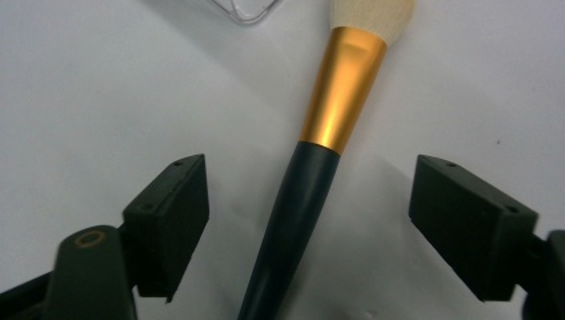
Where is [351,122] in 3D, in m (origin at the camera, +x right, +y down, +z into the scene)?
(0.025, -0.014, 0.106)

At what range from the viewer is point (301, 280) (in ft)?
0.357

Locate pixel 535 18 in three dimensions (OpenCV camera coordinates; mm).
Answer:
(104, -58, 119)

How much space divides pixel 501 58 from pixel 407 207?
0.241 ft

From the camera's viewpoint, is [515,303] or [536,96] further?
[536,96]

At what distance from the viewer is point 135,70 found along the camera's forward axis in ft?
0.426

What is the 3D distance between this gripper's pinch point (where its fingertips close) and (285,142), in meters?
0.017

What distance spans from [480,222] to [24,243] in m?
0.163

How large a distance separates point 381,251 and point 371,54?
0.073 metres

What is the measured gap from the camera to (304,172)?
0.332 ft

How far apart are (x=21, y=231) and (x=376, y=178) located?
148 millimetres

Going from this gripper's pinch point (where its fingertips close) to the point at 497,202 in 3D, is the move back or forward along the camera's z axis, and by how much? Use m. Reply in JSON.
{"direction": "back", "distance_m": 0.051}

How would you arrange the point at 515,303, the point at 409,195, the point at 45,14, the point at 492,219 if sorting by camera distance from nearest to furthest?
the point at 492,219, the point at 515,303, the point at 409,195, the point at 45,14

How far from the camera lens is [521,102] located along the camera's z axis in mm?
114

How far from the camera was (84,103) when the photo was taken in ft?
0.423

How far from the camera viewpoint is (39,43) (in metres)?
0.136

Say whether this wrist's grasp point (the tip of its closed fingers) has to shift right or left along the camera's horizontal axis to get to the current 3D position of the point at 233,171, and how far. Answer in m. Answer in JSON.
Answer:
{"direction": "left", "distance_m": 0.028}

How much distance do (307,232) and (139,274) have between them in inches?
2.14

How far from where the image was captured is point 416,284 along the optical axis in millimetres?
105

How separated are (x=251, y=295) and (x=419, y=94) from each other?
10.0 cm

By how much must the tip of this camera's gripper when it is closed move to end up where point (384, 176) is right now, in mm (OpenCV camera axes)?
(31, 0, 1)

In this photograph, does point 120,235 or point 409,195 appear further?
point 409,195

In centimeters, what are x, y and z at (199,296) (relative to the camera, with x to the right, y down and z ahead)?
(-3.2, 5.3, 11.1)

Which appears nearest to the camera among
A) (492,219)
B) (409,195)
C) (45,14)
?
(492,219)

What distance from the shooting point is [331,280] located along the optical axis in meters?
0.108

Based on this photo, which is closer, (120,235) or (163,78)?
(120,235)

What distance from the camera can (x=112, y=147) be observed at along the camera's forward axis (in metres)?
0.124
